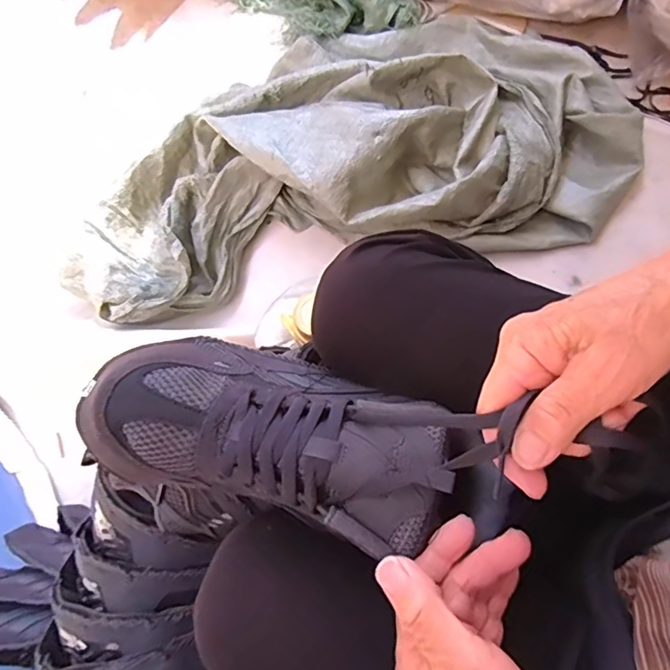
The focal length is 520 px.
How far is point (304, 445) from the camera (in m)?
0.260
